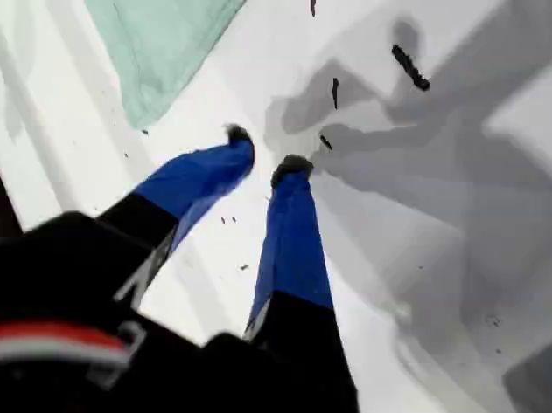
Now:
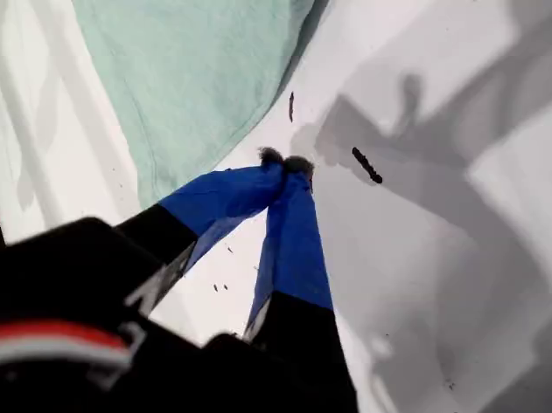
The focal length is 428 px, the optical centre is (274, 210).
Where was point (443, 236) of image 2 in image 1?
[502, 151]
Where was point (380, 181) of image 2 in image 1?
[426, 86]
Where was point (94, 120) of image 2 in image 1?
[79, 35]
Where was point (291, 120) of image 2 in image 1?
[313, 15]
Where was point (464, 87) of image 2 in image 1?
out of view
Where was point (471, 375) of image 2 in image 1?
[522, 312]
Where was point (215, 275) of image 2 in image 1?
[223, 207]
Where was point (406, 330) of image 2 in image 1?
[445, 263]
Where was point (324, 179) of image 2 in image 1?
[353, 89]
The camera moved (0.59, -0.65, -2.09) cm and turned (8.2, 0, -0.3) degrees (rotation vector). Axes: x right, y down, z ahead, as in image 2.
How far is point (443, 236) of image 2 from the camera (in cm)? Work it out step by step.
In image 1: (502, 151)
Lens distortion: small
With the camera's turn undone = (502, 151) rotated by (-8.2, 0, 0.3) degrees = (500, 214)
Disparity in x = 500 - 443 = 57 px
Pixels from centre = 500 - 274 = 226 px
Depth = (focal length * move right - pixels from centre * move ahead) / disparity = (428 * 0.59 - 226 * (-2.09)) / 57 = (252.52 - (-472.34)) / 57 = 724.86 / 57 = 12.7 cm
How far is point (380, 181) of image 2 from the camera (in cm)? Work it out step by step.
In image 1: (426, 86)
Lens distortion: small
With the camera's turn undone = (426, 86) rotated by (-8.2, 0, 0.3) degrees = (422, 151)
Disparity in x = 422 - 380 = 42 px
Pixels from centre = 422 - 274 = 148 px
Depth = (focal length * move right - pixels from centre * move ahead) / disparity = (428 * 0.59 - 148 * (-2.09)) / 42 = (252.52 - (-309.32)) / 42 = 561.84 / 42 = 13.4 cm
